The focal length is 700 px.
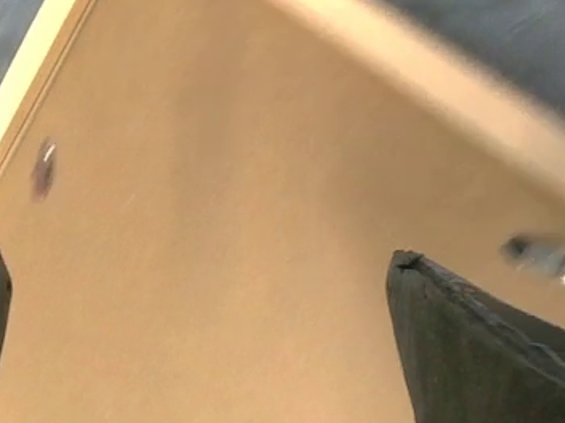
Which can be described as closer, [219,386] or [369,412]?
[369,412]

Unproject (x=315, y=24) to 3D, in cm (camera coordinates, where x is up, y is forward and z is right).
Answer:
(6.3, 23.6, 1.1)

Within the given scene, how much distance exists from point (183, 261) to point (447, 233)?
0.10 meters

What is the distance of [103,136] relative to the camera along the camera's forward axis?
0.27 meters

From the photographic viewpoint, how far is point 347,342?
236 mm

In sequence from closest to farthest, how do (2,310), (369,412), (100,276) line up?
1. (2,310)
2. (369,412)
3. (100,276)

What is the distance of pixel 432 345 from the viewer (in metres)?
0.12

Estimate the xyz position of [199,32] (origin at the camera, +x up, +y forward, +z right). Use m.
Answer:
(0.067, 0.254, -0.031)

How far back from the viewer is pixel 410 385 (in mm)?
139

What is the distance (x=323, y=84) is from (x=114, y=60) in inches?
3.52

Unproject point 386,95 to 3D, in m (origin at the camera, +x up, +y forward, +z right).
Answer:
(0.038, 0.228, 0.033)

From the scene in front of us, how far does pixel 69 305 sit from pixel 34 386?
1.67 inches

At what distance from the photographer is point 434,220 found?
0.733 ft

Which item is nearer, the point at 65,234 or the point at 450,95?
the point at 450,95

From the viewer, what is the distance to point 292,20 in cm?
23.9

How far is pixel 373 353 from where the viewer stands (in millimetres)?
233

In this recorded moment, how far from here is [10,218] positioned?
0.972 feet

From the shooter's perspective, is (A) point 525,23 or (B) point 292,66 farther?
(B) point 292,66

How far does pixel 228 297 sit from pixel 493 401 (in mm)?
161

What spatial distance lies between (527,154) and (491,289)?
4.1 cm

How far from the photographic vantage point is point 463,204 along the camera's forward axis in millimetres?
220

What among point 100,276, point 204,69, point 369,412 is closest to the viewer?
point 369,412
